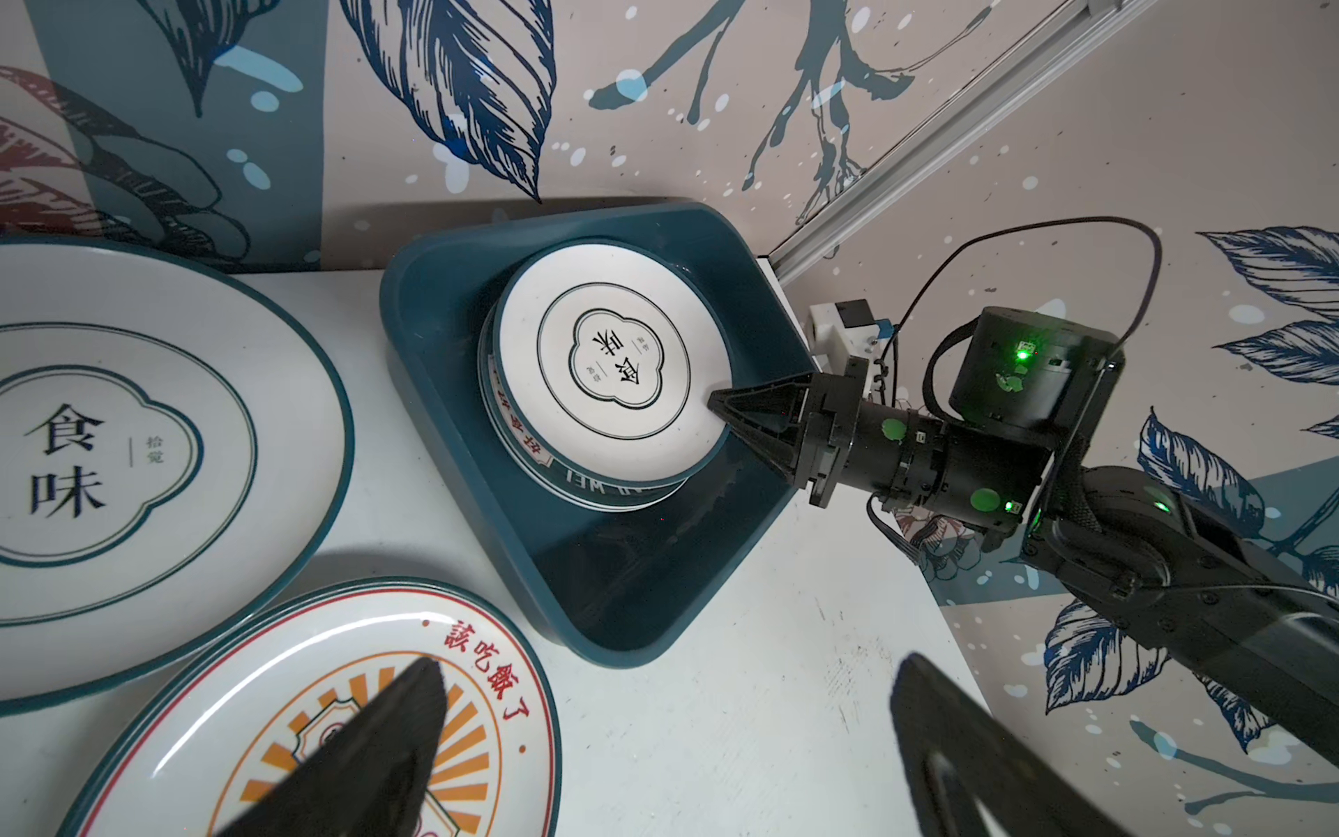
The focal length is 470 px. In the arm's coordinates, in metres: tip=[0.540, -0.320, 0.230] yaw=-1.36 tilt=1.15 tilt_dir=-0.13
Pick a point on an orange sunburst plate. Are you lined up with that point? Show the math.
Orange sunburst plate: at (471, 696)
Going straight down, the gripper lands at: (409, 711)
Offset right in the image ≈ 0.028 m
Offset up in the image ≈ 0.006 m
Image right, in the arm's axes = (cos(yaw), sin(yaw)) = (cos(-1.36), sin(-1.36)) = (0.209, -0.978)
Image up, in the arm's axes = (-sin(yaw), cos(yaw)) = (0.978, 0.209)
Move = offset right × image right + offset up × image up = 0.028 × (0.209, -0.978) + 0.006 × (0.978, 0.209) = (0.012, -0.026) m
Goal = tip + move = (0.540, -0.320) + (0.012, -0.026) = (0.552, -0.346) m
Length of the move = √(0.012² + (-0.026)²) = 0.029 m
Lined up (within 0.02 m)? 0.029 ≥ 0.02, so no
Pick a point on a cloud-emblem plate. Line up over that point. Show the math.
Cloud-emblem plate: at (145, 448)
Going straight down, the gripper lands at: (409, 711)
Offset right in the image ≈ -0.135 m
Offset up in the image ≈ 0.091 m
Image right, in the arm's axes = (cos(yaw), sin(yaw)) = (cos(-1.36), sin(-1.36)) = (0.209, -0.978)
Image up, in the arm's axes = (-sin(yaw), cos(yaw)) = (0.978, 0.209)
Move = offset right × image right + offset up × image up = -0.135 × (0.209, -0.978) + 0.091 × (0.978, 0.209) = (0.061, 0.151) m
Goal = tip + move = (0.540, -0.320) + (0.061, 0.151) = (0.601, -0.169) m
Length of the move = √(0.061² + 0.151²) = 0.163 m
Lined up before moving (within 0.02 m)? 0.163 ≥ 0.02, so no
